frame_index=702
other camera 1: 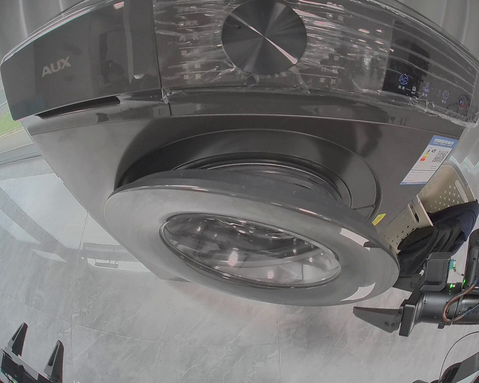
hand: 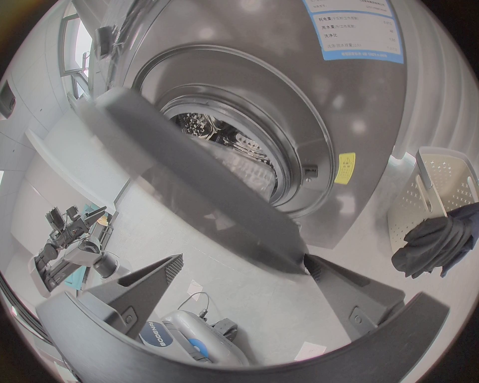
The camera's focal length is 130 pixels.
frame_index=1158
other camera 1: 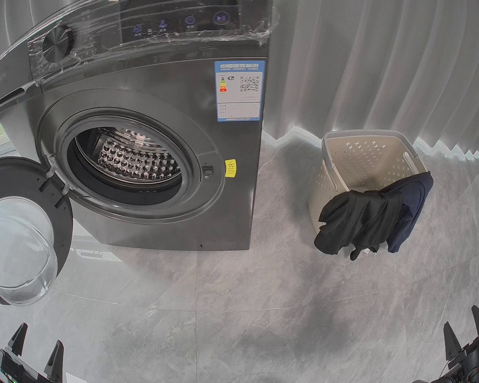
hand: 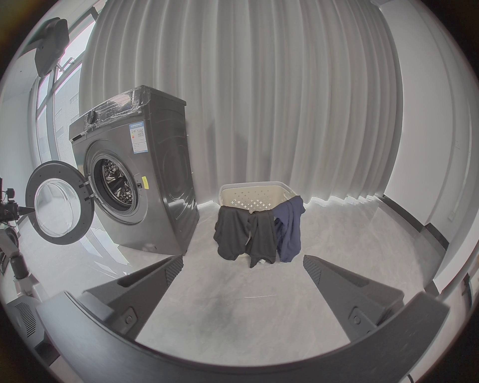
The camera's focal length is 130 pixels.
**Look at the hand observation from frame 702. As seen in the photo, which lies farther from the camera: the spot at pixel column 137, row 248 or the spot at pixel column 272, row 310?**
spot at pixel column 137, row 248

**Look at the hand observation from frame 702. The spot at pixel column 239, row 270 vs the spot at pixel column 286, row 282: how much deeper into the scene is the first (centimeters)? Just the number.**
11.9

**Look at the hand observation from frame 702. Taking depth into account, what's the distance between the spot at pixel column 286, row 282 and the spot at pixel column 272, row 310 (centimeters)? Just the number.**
13.2

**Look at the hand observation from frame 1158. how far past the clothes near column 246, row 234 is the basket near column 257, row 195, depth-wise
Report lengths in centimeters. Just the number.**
23.3

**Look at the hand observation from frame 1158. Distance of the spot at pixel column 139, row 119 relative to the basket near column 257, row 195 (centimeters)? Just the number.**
69.8

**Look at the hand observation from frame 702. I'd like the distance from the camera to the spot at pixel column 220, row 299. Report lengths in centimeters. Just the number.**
52.3

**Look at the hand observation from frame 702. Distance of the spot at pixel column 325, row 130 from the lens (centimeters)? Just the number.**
10.5

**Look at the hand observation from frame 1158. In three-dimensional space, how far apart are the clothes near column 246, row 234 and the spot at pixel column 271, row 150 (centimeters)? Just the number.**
65.3

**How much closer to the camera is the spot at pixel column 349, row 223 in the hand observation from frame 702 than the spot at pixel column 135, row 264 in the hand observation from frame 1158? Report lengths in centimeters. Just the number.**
36.9

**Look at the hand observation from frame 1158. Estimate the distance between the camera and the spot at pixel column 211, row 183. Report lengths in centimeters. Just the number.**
111.1

